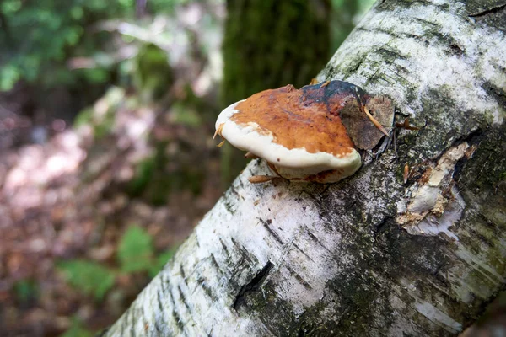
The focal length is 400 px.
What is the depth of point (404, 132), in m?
0.24
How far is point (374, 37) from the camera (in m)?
0.27
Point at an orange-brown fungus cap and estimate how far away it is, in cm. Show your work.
Pixel: (303, 116)
Endpoints: (235, 113), (358, 109)
Apparent size = √((358 − 235)² + (113 − 109)²) = 123 px
Actual size ≈ 7.6 cm
Distance = focal length × actual size ÷ apparent size = 400 × 7.6 ÷ 123 = 24.7 cm
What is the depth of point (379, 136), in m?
0.24
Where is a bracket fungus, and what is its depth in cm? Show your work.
Pixel: (308, 130)
Endpoints: (215, 135), (392, 123)
Apparent size = √((392 − 215)² + (135 − 123)²) = 177 px
Actual size ≈ 10.8 cm
Distance = focal length × actual size ÷ apparent size = 400 × 10.8 ÷ 177 = 24.4 cm
